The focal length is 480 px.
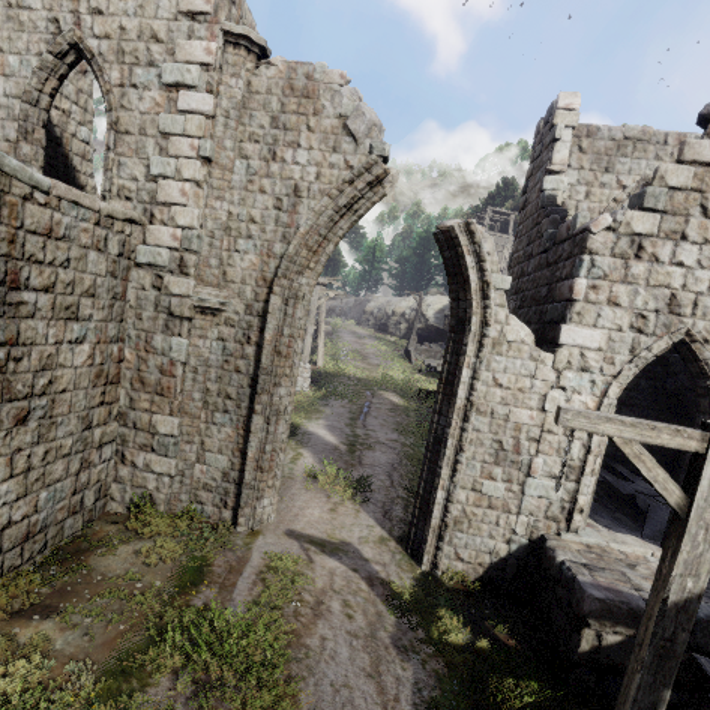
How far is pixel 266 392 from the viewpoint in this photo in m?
9.64

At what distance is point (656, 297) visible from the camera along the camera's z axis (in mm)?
9259

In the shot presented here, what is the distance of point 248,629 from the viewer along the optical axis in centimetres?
693

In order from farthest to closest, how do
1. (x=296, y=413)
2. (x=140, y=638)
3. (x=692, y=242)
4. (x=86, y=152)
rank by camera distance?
1. (x=296, y=413)
2. (x=86, y=152)
3. (x=692, y=242)
4. (x=140, y=638)

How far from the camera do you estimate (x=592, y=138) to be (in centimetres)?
1457

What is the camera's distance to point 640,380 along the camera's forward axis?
14735 millimetres

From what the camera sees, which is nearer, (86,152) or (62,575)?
(62,575)

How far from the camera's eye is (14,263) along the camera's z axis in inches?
253

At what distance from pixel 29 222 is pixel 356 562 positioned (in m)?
8.14

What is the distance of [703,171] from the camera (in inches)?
360

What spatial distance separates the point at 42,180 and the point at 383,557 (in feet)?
29.3

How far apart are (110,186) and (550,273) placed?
30.4 feet

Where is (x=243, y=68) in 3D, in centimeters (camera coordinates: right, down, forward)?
(-218, -542, 946)

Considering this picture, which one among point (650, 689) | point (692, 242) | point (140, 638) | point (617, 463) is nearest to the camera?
point (650, 689)

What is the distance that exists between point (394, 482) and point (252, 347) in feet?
20.1

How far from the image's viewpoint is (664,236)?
363 inches

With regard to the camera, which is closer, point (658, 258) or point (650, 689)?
point (650, 689)

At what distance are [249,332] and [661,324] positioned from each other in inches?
299

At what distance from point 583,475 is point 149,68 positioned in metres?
11.3

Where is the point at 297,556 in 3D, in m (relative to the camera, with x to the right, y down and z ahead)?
(-1.16, 4.01, 9.16)

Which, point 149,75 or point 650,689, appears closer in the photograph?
point 650,689

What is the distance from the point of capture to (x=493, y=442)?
9569 millimetres

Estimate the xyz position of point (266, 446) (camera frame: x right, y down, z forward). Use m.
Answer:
(-1.87, 1.92, 9.66)
